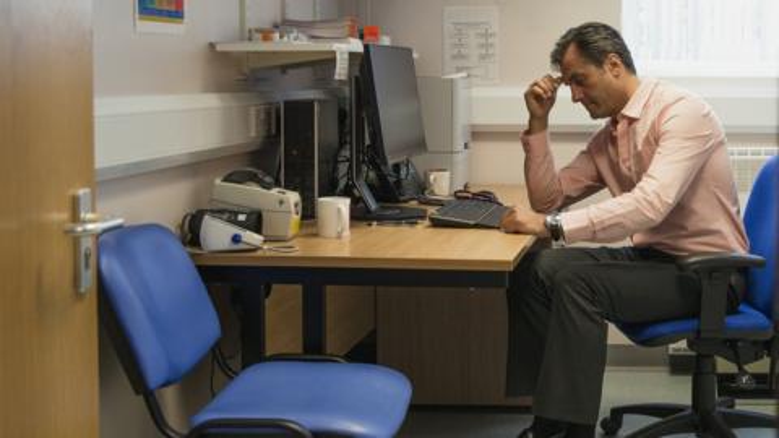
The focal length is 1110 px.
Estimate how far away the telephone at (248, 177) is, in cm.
296.3
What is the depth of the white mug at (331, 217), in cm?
289.6
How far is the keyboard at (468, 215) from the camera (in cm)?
322.3
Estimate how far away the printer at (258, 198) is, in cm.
284.8
